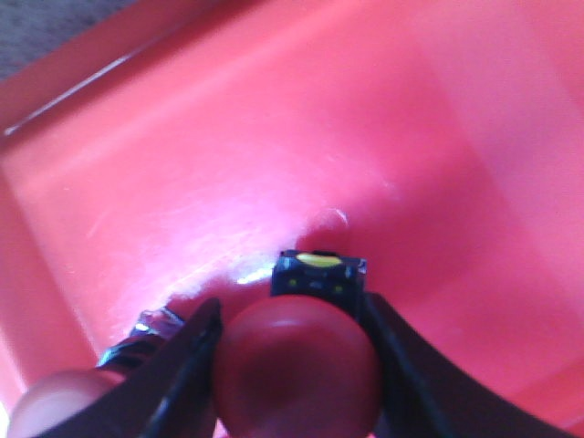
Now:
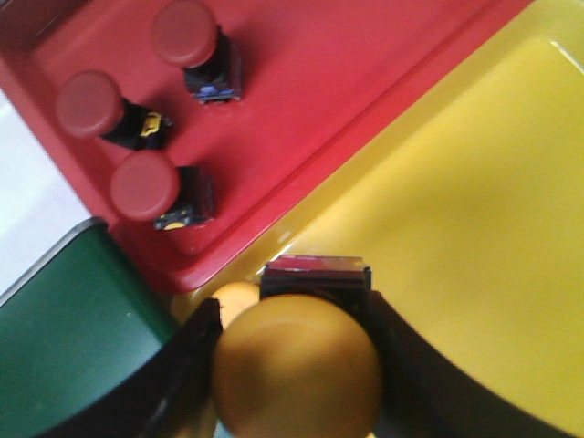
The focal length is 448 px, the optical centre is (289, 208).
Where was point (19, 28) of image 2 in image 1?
out of view
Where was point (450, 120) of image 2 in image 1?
out of view
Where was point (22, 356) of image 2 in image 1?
out of view
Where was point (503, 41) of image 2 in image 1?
out of view
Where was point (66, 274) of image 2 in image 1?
out of view
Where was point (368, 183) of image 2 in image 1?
out of view
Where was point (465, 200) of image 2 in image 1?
out of view
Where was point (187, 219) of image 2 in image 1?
out of view
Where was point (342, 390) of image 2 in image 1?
moved
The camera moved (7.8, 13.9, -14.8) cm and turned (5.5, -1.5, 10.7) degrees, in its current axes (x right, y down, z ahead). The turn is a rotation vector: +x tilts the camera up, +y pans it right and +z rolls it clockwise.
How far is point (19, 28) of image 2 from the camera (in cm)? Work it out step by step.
Same point in image 1: out of view, so can't triangulate
Depth ~ 33.0 cm
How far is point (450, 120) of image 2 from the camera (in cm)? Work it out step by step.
Same point in image 1: out of view, so can't triangulate
Depth ~ 30.1 cm
